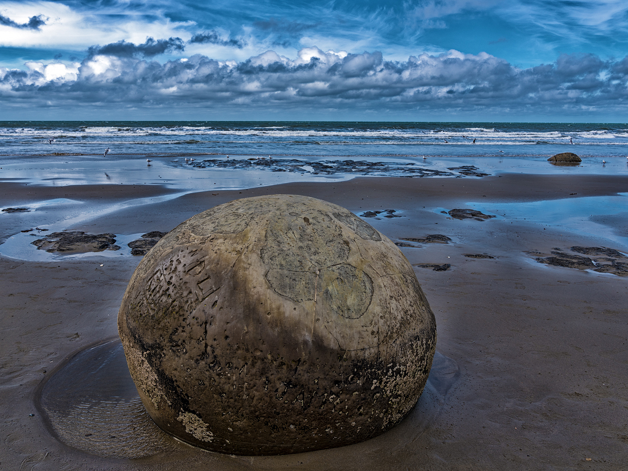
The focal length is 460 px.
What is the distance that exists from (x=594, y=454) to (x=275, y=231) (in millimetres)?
2611

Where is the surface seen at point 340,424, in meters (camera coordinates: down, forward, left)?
(1.22, 3.00, -0.17)

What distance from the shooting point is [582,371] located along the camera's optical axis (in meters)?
4.17

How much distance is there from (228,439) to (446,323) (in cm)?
305

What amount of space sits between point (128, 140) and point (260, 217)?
40.9m

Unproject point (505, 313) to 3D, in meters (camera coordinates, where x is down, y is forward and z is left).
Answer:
(0.91, 5.46, -2.26)

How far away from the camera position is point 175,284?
3058 millimetres

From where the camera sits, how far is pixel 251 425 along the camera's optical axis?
2.91 metres

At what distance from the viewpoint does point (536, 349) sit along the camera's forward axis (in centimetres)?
458

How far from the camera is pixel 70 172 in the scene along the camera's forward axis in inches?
750

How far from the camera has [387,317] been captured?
3035mm

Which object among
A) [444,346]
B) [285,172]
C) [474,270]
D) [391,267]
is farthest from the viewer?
[285,172]

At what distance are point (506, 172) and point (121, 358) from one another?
65.6 feet

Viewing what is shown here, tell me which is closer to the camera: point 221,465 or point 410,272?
point 221,465

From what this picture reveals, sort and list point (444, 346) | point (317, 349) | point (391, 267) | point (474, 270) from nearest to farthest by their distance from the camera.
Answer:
point (317, 349), point (391, 267), point (444, 346), point (474, 270)

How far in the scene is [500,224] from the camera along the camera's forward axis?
407 inches

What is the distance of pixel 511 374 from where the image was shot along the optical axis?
4.14 metres

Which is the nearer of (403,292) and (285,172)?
(403,292)

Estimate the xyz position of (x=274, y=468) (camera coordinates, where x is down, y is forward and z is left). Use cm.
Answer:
(148, 295, 25)

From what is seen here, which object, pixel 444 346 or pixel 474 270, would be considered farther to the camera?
pixel 474 270

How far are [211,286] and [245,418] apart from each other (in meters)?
0.85

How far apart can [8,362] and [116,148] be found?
3144cm

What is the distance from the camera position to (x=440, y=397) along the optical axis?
3.79m
